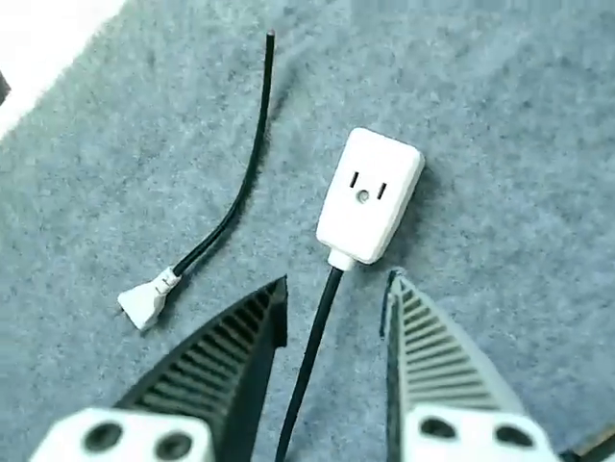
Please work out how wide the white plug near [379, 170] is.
3.1 centimeters
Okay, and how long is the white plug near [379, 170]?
5.7 centimeters
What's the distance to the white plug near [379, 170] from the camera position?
17.2 centimeters
